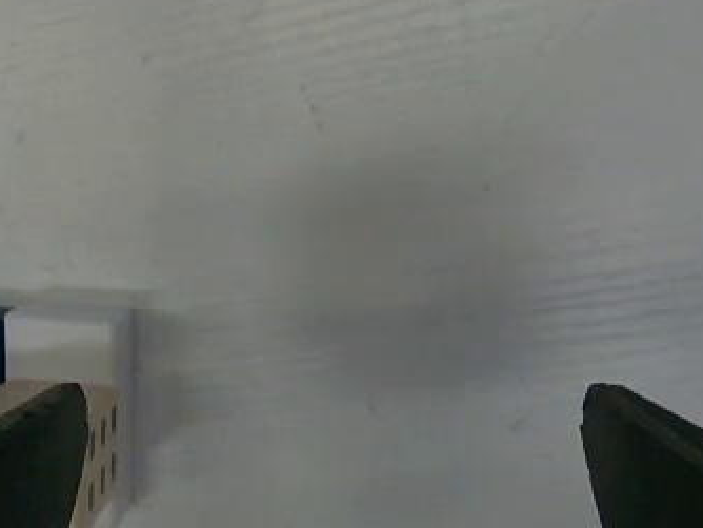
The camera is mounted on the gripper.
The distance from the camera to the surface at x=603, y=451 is 13.7cm.
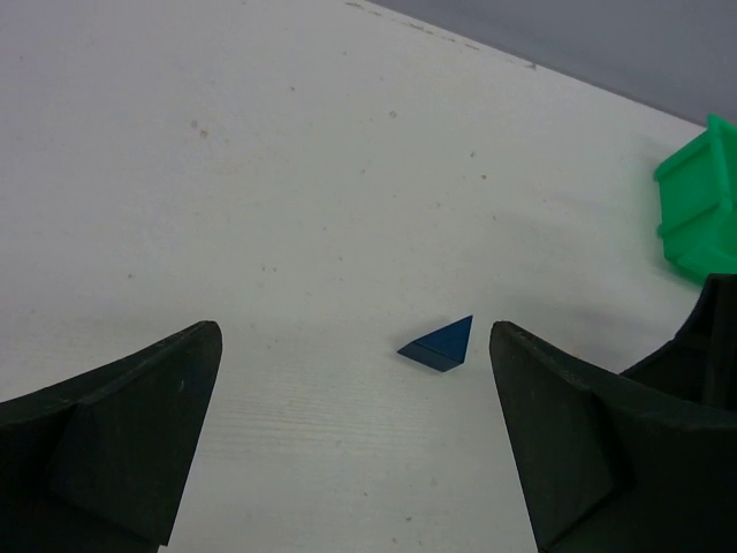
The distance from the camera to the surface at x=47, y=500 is 7.0cm.
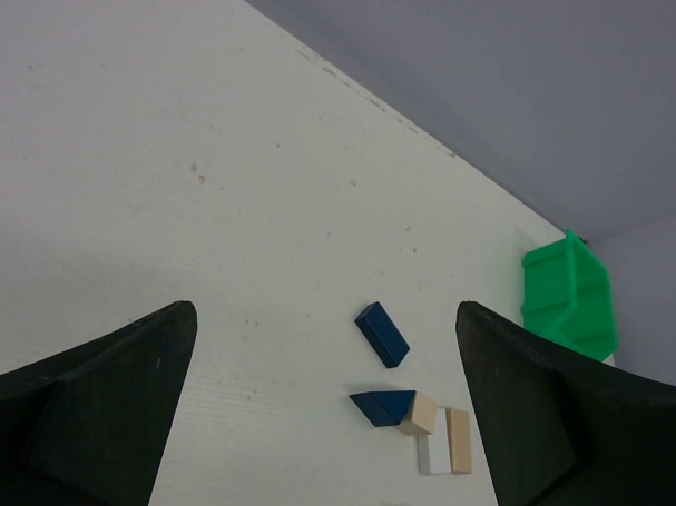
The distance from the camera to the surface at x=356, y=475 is 35.7cm.
